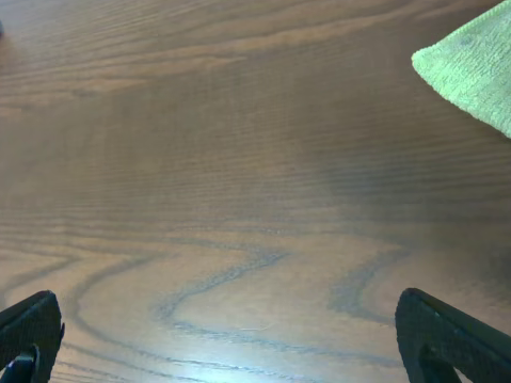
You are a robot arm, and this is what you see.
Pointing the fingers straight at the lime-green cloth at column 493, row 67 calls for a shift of 17.3cm to the right and 5.1cm up.
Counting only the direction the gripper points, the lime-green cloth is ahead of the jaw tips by 16.2cm.
